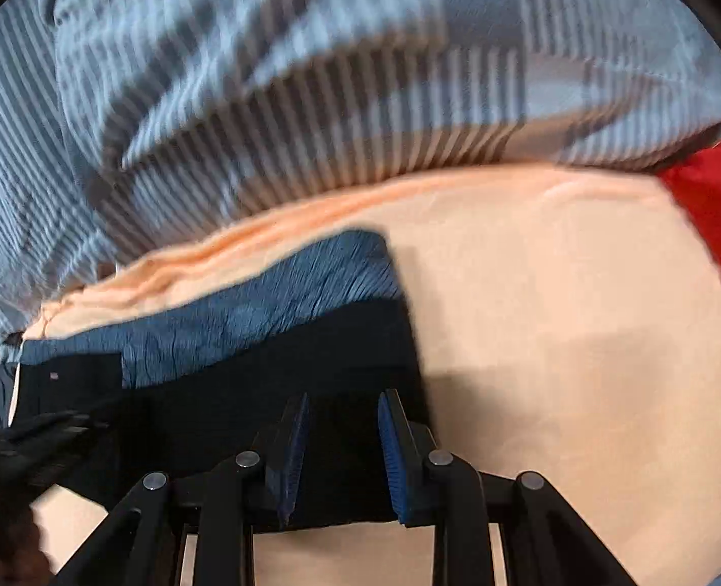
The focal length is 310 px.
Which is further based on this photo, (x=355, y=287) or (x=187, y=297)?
(x=187, y=297)

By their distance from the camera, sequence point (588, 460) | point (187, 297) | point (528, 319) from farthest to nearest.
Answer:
point (187, 297)
point (528, 319)
point (588, 460)

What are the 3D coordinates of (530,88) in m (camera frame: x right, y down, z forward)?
(0.122, -0.148, 0.162)

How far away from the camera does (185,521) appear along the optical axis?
0.054 m

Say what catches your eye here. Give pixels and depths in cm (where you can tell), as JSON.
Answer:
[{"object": "pants", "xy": [247, 396], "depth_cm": 16.9}, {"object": "red cushion", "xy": [714, 218]}, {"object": "grey striped duvet", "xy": [298, 102], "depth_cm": 17.6}]

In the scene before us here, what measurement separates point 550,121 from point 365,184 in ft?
0.544

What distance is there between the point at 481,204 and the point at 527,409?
154mm

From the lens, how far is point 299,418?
95 mm

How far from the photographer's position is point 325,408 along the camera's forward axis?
0.155 metres

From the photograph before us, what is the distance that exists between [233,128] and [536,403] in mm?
262

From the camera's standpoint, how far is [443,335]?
184 millimetres

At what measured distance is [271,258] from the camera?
261 mm

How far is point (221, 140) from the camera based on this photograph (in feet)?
0.628

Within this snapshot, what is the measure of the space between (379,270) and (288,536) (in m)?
0.180

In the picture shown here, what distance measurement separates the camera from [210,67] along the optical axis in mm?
137

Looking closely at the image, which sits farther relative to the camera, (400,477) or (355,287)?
(355,287)

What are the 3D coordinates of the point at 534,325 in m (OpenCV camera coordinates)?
(0.107, 0.018, 0.170)

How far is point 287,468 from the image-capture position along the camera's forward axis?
70 mm
